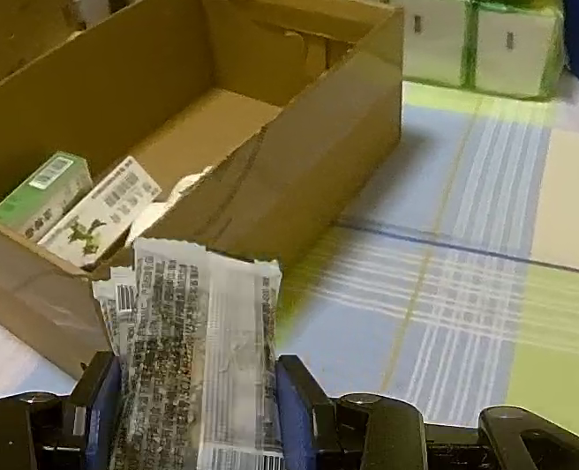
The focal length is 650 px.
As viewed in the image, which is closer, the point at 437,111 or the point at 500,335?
the point at 500,335

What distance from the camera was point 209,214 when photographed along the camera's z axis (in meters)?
0.36

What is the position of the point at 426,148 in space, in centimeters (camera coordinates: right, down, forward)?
(12.1, -7.4, 56.8)

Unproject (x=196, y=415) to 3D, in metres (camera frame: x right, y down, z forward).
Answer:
(-0.018, 0.036, 0.128)

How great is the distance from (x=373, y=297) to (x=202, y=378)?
32.8 centimetres

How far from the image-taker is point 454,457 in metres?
0.09

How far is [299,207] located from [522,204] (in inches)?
7.55

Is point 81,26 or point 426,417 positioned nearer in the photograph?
point 426,417

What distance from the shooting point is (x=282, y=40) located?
1.867 ft

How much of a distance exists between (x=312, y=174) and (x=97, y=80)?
0.697 feet

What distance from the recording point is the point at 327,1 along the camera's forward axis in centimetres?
51.7

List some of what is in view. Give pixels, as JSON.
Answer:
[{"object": "box", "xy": [269, 94]}]

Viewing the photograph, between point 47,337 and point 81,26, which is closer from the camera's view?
point 47,337

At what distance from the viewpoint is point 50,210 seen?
1.533 feet

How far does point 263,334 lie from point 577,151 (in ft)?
1.62

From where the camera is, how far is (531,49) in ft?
1.89

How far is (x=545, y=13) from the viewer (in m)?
0.55

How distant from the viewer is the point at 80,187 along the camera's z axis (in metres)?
0.49
